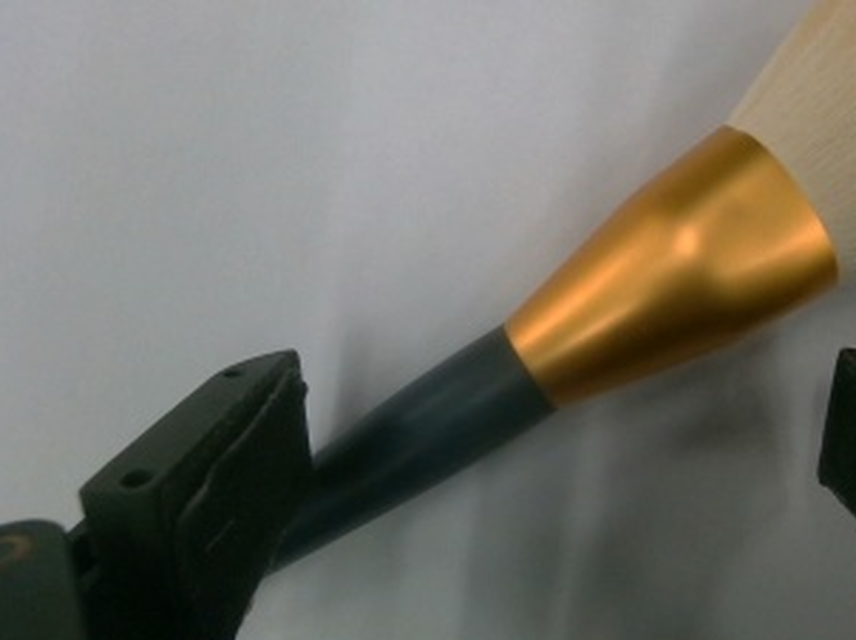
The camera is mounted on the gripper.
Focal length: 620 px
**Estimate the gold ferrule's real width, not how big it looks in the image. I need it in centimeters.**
2.5

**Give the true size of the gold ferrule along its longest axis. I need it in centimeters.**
4.5

